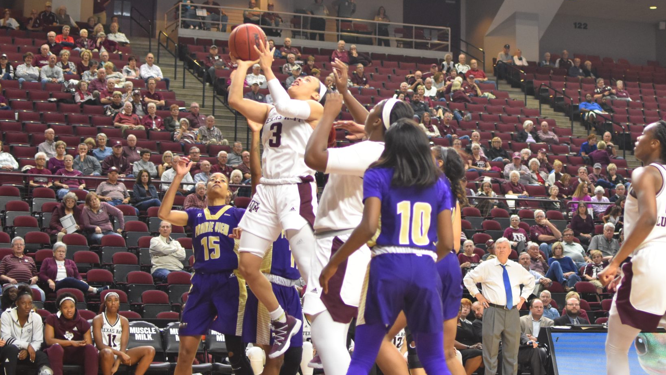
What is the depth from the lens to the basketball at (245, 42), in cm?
633.6
